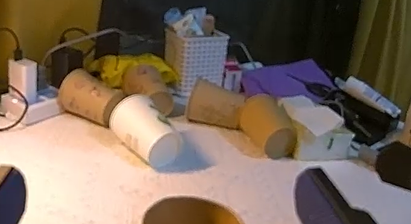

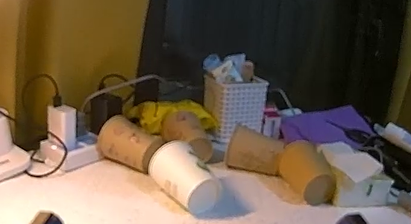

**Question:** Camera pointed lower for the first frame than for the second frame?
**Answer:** yes

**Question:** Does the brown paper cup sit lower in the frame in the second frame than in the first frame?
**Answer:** yes

